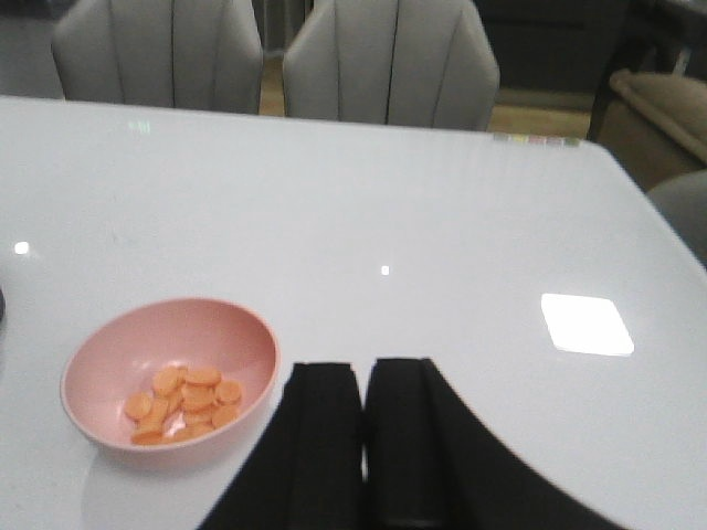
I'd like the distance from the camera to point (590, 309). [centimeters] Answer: 53.7 centimeters
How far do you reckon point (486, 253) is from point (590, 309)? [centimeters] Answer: 12.2 centimeters
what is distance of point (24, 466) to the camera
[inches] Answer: 13.9 inches
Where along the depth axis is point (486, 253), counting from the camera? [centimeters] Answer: 60.8 centimeters
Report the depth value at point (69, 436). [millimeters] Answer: 375 millimeters
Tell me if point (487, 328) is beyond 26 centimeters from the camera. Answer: yes
